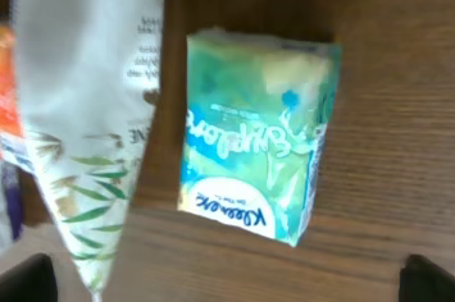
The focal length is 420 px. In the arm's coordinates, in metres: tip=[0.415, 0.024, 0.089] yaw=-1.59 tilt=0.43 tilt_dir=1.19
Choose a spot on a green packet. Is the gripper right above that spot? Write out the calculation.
Green packet: pixel (264, 77)
Going straight down, the gripper lands at: (295, 174)
Offset right in the picture: about -0.012 m
Offset up in the picture: about 0.036 m
Picture right, in the arm's axes = (cos(yaw), sin(yaw)) = (cos(-1.59), sin(-1.59)) = (-0.019, -1.000)
Picture up, in the arm's axes = (-sin(yaw), cos(yaw)) = (1.000, -0.019)
Move = offset right * picture right + offset up * picture up = -0.012 * (-0.019, -1.000) + 0.036 * (1.000, -0.019) = (0.036, 0.011) m
Goal = tip + move = (0.415, 0.024) + (0.036, 0.011) = (0.451, 0.035) m
Distance to move = sqrt(0.036^2 + 0.011^2) = 0.038 m
Lined up (within 0.02 m)? 0.038 >= 0.02, so no
